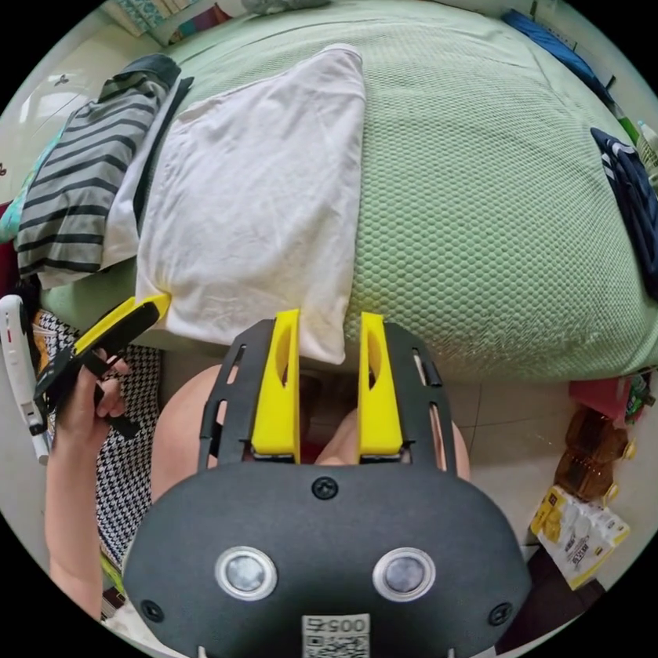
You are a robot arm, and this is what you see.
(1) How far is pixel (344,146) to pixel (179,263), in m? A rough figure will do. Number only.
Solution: 0.23
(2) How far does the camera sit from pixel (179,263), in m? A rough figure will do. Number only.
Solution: 0.21
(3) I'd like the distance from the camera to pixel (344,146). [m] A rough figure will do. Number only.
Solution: 0.18
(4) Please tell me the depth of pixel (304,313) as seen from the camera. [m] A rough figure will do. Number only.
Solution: 0.19
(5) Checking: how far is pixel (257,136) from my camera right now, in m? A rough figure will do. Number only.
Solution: 0.20
